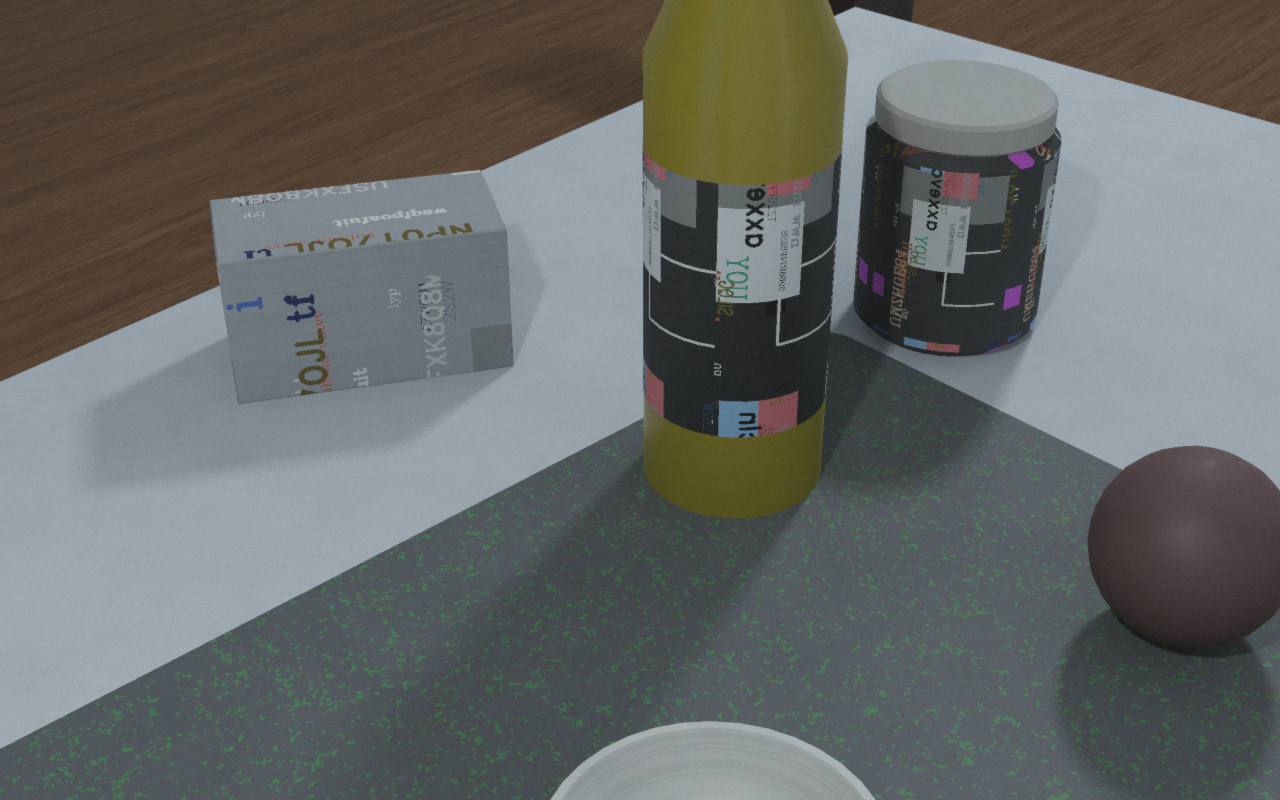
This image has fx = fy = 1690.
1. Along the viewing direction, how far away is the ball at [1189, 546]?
583 millimetres.
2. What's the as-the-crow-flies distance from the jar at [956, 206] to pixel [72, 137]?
2134 millimetres.
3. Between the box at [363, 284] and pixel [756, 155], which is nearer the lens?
Pixel [756, 155].
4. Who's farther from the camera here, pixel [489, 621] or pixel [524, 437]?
Pixel [524, 437].
